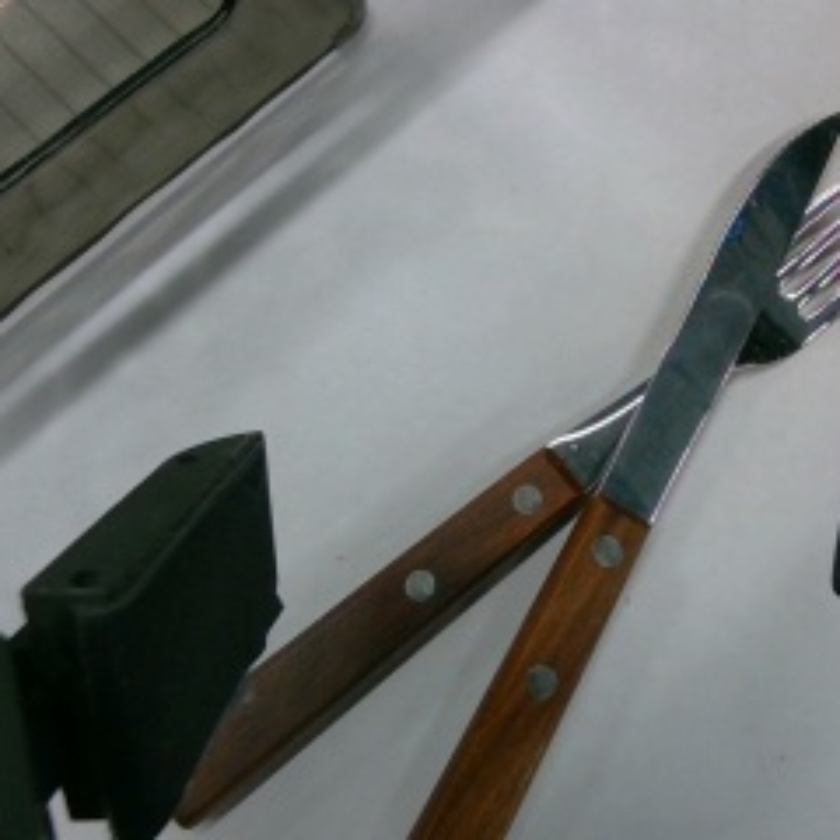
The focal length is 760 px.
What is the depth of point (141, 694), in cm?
6.6
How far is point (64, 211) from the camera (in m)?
0.152
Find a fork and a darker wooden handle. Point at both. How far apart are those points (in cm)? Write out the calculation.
Fork: at (302, 687), depth ≈ 14.3 cm
Darker wooden handle: at (474, 803), depth ≈ 14.0 cm
Gap in the image plane ≈ 3.8 cm
Depth gap = 14.3 - 14.0 = 0.3 cm
Straight-line distance = sqrt(gap in the image plane^2 + depth gap^2) = sqrt(3.8^2 + 0.3^2) = 3.8 cm
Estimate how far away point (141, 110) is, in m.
0.148
